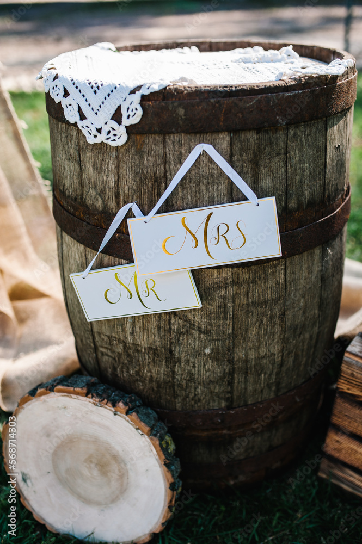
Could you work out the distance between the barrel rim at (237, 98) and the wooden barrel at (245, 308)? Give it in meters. 0.37 m.
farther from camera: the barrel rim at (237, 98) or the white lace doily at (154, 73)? The white lace doily.
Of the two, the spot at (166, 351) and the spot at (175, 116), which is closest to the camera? The spot at (175, 116).
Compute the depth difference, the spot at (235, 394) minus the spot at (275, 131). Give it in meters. 0.19 m.
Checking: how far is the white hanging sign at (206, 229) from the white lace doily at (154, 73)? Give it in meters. 0.33 m.
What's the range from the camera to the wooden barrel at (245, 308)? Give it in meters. 1.28 m.
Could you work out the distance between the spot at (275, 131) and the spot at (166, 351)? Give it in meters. 0.45 m.
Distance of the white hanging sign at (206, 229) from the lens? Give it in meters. 1.19 m.
